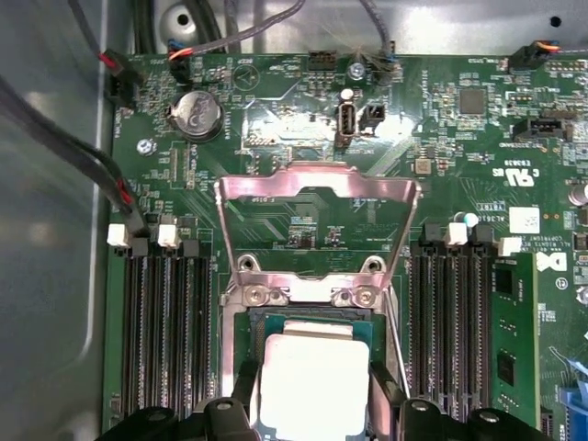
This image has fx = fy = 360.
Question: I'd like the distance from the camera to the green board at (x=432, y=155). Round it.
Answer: About 16 centimetres from the camera.

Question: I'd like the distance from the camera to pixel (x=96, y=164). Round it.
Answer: About 12 centimetres from the camera.

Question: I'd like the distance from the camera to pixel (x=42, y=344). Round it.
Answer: About 13 centimetres from the camera.

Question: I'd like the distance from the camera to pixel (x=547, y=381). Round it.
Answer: About 16 centimetres from the camera.

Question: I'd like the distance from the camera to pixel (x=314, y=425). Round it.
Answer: About 14 centimetres from the camera.

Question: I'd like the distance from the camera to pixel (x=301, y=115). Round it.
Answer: About 16 centimetres from the camera.

